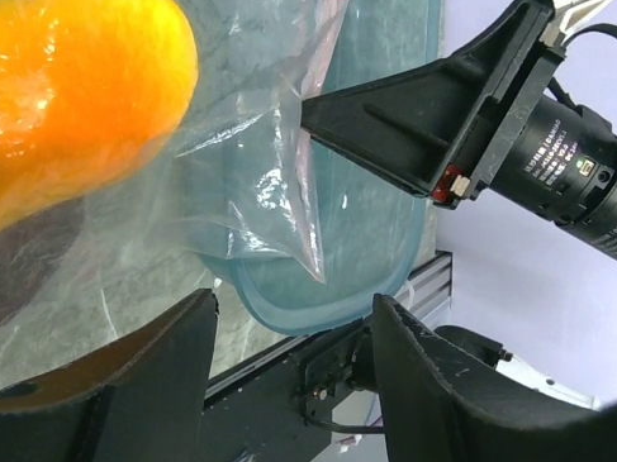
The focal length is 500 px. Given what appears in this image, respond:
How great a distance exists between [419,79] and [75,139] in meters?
0.14

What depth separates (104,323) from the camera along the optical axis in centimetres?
29.4

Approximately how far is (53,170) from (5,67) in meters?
0.03

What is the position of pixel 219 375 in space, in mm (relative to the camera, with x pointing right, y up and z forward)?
(-68, -111, 379)

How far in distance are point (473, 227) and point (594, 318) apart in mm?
205

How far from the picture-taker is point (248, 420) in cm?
40.6

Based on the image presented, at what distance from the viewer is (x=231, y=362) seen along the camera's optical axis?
38.7 cm

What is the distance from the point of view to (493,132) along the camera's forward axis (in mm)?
214

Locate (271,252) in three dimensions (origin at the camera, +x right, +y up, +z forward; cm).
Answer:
(-1.9, -1.1, 26.1)

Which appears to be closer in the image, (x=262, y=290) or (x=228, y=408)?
(x=262, y=290)

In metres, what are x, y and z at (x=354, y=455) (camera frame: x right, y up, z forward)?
(0.054, -0.263, 0.572)

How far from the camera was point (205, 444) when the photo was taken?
36.8cm

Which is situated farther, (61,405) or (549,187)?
(549,187)

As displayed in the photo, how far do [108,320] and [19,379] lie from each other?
0.06 metres

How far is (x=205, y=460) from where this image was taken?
0.37 meters

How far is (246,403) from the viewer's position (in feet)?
1.32

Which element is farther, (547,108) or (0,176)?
(547,108)

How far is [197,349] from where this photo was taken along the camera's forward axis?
12.5 centimetres

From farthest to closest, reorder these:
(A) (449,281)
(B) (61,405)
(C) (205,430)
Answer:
1. (A) (449,281)
2. (C) (205,430)
3. (B) (61,405)

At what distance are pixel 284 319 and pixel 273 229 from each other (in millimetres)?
77

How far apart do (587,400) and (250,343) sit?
0.30m

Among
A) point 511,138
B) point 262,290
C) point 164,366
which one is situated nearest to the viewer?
point 164,366

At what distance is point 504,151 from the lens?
210mm
